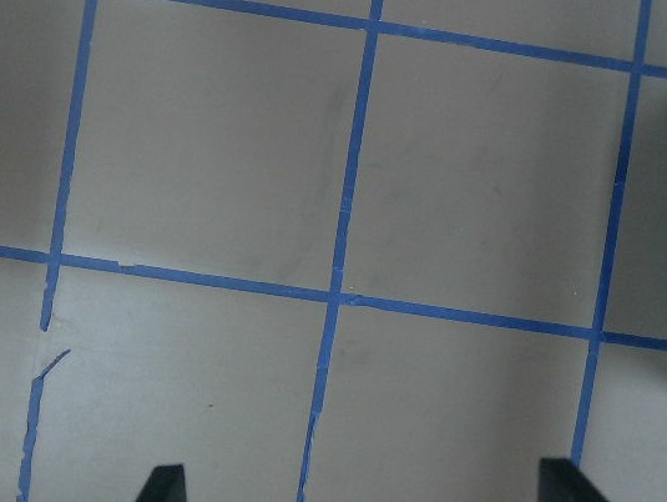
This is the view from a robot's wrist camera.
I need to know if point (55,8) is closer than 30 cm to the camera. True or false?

false

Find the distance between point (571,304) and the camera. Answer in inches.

20.6 in.

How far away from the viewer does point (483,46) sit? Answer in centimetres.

The depth is 51.4 cm.

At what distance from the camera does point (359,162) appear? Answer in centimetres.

51.0 cm, roughly.

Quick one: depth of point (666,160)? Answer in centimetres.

About 52.4 cm.

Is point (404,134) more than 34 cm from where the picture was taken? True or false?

true

